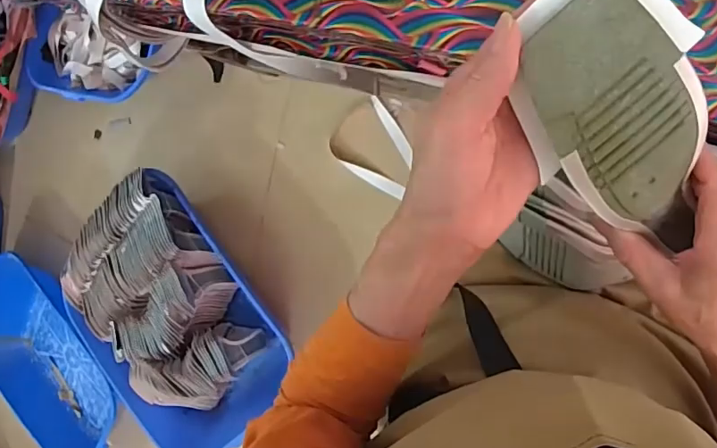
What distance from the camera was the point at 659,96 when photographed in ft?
0.75

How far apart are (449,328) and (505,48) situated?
0.25m

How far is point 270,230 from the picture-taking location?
4.127 ft

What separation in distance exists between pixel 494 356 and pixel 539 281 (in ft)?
0.41

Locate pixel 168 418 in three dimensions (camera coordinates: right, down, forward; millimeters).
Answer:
(-509, 502, 1307)

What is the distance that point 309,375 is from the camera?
0.38 m

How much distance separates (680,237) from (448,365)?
0.20 metres

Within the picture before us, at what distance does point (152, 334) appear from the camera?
3.648 feet

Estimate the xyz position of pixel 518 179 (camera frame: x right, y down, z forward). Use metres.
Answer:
(0.084, -0.023, 0.281)

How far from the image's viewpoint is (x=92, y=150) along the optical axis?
1435 millimetres

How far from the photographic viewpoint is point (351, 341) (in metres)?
0.35

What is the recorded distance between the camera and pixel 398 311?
1.064ft

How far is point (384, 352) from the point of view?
0.35 metres

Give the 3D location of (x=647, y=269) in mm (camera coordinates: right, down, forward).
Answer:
(166, 29, 287)

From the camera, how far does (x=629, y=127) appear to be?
0.781ft
